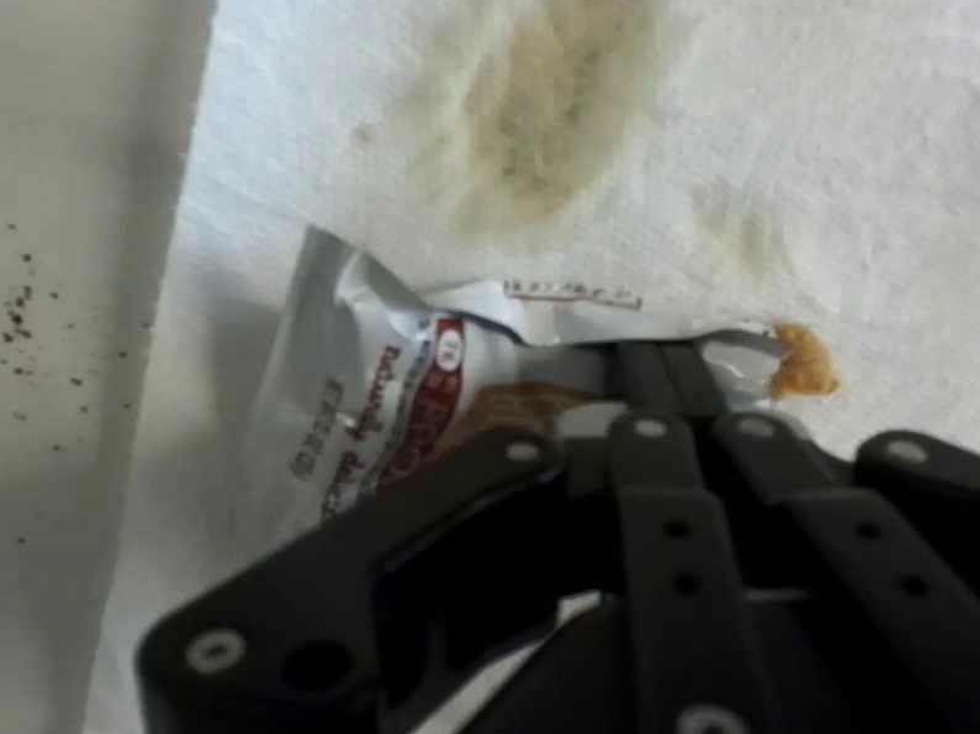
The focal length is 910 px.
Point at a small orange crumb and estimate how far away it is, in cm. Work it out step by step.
Position in the image: (803, 363)
Opposite edges: (805, 326), (805, 396)
Apparent span = 396 - 326 = 70 px
Actual span ≈ 1.3 cm
Depth = focal length * actual span / apparent span = 910 * 1.3 / 70 = 16.9 cm
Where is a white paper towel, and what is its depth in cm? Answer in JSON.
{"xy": [919, 228], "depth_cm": 16.7}
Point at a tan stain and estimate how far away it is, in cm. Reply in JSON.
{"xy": [561, 94], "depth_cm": 15.5}
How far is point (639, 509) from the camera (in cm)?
10.2
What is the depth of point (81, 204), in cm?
15.5
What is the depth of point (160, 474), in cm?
16.8
